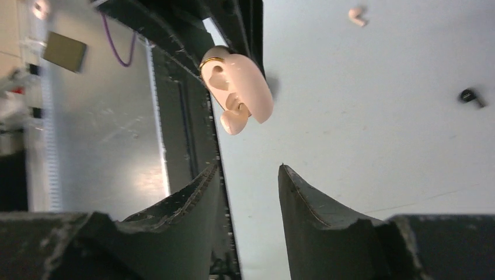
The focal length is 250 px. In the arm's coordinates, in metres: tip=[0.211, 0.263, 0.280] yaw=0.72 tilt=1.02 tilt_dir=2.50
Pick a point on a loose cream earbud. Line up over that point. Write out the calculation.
Loose cream earbud: at (356, 14)
Going straight down, the gripper lands at: (304, 166)
Error right in the image ≈ 0.086 m
Error up in the image ≈ 0.230 m
Image right, in the arm's axes = (cos(yaw), sin(yaw)) = (cos(0.72), sin(0.72)) = (0.752, 0.659)
Image up, in the arm's axes = (-sin(yaw), cos(yaw)) = (-0.659, 0.752)
Move = error right * image right + error up * image up = 0.086 * (0.752, 0.659) + 0.230 * (-0.659, 0.752) = (-0.087, 0.230) m
Target = tip + move = (0.211, 0.263) + (-0.087, 0.230) = (0.124, 0.493) m
Distance to move = sqrt((-0.087)^2 + 0.230^2) = 0.246 m
Lined up before the move (within 0.02 m)? 0.246 >= 0.02, so no
